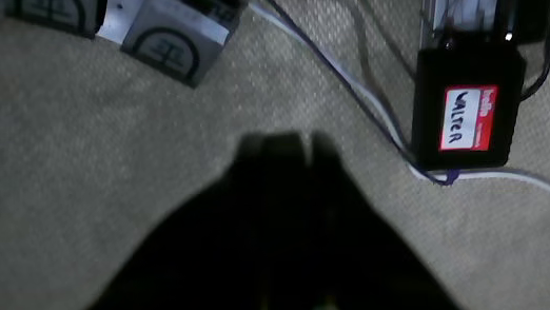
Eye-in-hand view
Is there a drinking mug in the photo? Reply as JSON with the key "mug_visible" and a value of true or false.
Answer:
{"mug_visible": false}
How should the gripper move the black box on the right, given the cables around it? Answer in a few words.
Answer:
Lift gently, without snagging the cables.
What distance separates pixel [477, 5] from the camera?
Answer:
50.4 centimetres
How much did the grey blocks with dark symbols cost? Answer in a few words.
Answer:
Can't tell from the photo.
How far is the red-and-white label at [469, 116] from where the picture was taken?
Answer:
55.3 centimetres
